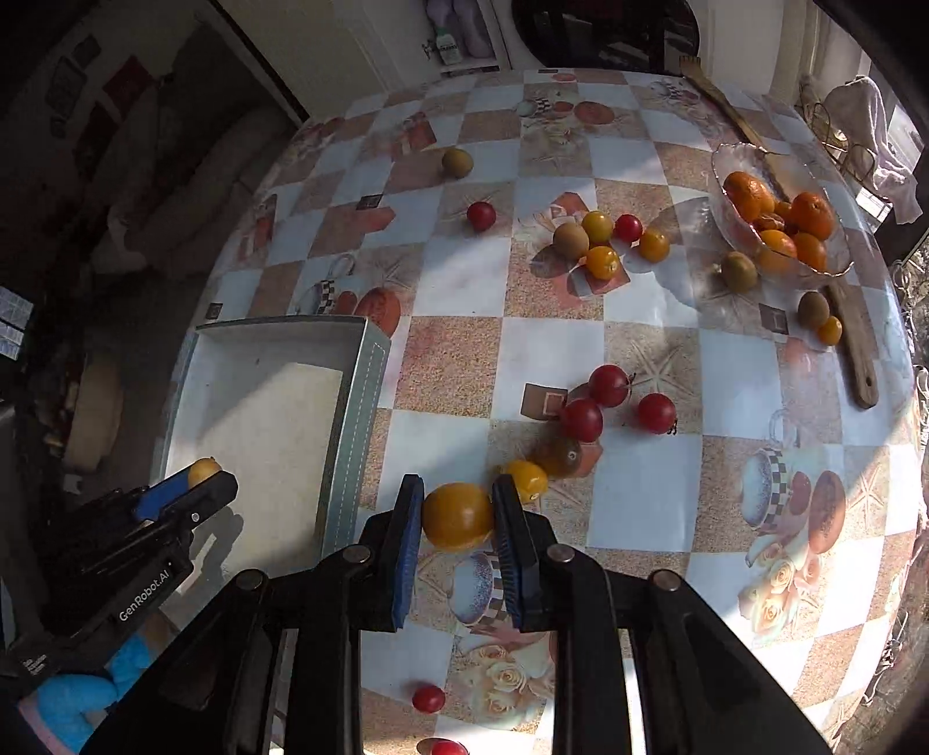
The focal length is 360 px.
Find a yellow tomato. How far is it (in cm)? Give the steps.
Position in the image: (456, 517)
Opposite edges: (455, 482), (459, 552)
Size in the image = √((459 − 455)² + (552 − 482)²) = 70 px
Physical size ≈ 2.3 cm
Distance = focal length × physical size ÷ size in the image = 360 × 2.3 ÷ 70 = 11.8 cm
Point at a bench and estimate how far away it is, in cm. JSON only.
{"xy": [639, 348], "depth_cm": 19.2}
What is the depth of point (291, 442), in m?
0.24
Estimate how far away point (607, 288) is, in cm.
20.7
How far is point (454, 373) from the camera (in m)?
0.22
